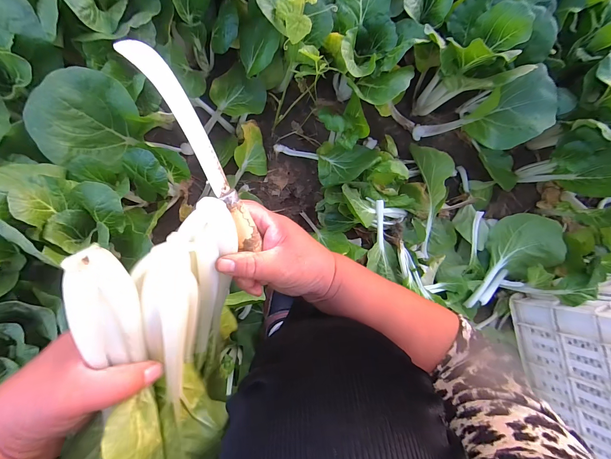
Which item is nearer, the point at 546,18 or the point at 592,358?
the point at 546,18

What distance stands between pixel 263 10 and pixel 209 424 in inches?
18.97

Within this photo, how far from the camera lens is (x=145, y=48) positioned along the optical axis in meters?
0.18

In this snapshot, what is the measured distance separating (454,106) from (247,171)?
0.51 meters

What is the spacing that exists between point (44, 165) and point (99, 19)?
0.628 ft

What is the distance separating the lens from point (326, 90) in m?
0.63

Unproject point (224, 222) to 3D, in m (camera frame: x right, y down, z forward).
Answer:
(-0.064, -0.006, 0.227)

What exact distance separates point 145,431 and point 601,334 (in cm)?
64.7

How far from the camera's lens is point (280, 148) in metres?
0.59

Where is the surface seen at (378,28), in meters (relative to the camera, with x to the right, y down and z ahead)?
(0.117, -0.319, 0.453)

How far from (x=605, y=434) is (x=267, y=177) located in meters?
0.74

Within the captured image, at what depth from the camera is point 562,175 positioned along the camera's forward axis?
56.7 centimetres

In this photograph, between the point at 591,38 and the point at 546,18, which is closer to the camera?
the point at 546,18

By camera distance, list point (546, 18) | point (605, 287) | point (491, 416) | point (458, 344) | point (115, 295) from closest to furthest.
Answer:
point (115, 295), point (491, 416), point (458, 344), point (546, 18), point (605, 287)

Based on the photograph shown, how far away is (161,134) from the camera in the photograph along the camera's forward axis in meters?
0.55

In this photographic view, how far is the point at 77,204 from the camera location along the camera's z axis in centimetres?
36.7

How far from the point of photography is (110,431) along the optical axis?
0.18 m

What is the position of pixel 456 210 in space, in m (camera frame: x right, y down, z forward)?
(0.349, -0.045, 0.659)

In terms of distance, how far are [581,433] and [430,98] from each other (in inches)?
26.84

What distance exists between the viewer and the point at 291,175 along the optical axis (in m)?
0.60

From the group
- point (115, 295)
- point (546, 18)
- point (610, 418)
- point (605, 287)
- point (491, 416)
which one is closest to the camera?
point (115, 295)

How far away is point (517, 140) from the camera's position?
484mm

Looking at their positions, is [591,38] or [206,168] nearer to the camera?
[206,168]
